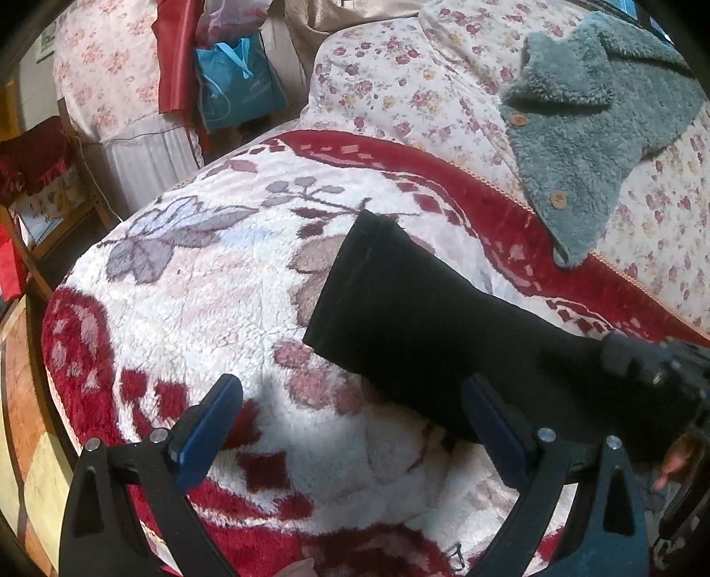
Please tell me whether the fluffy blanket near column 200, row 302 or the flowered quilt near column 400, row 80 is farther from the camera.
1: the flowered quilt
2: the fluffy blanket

1: the flowered quilt

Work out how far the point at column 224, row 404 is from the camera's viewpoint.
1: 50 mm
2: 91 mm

2: 91 mm

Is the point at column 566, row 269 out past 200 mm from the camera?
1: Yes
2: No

1: Yes

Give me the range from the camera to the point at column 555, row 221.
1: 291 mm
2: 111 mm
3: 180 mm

1: 291 mm

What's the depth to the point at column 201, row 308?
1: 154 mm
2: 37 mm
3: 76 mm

1: 154 mm

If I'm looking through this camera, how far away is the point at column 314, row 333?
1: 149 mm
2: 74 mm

1: 149 mm

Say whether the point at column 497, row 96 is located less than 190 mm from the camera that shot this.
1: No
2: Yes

1: No

